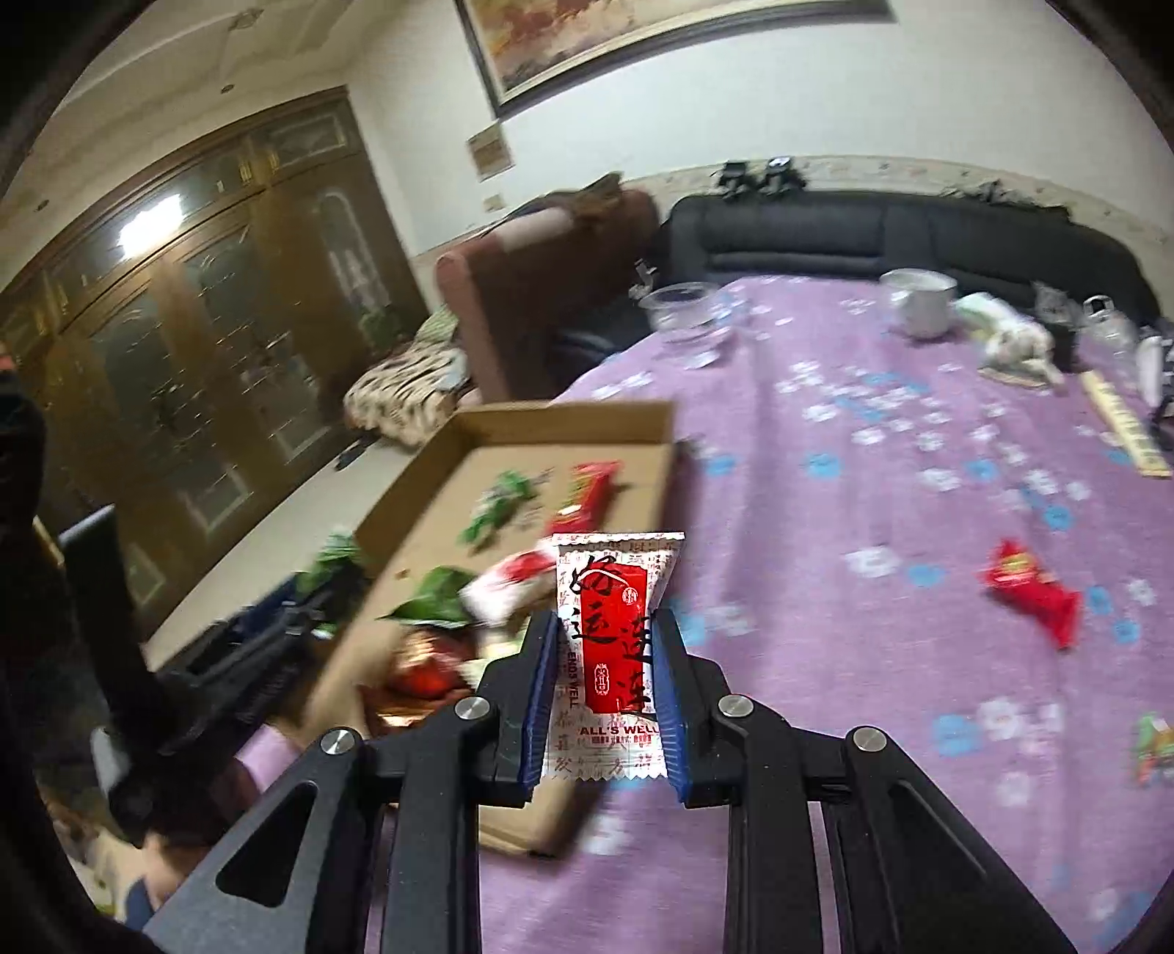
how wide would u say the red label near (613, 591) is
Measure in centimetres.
Just about 1.7 centimetres.

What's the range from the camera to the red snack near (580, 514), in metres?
It's about 0.279 metres away.

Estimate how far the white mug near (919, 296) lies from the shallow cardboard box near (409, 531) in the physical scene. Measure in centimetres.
I get 54.1 centimetres.

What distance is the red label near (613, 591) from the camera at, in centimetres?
11.9 centimetres, roughly.

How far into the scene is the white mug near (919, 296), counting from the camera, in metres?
It's 0.348 metres away.

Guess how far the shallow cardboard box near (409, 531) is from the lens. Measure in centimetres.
The camera is 33.2 centimetres from the shallow cardboard box near (409, 531).

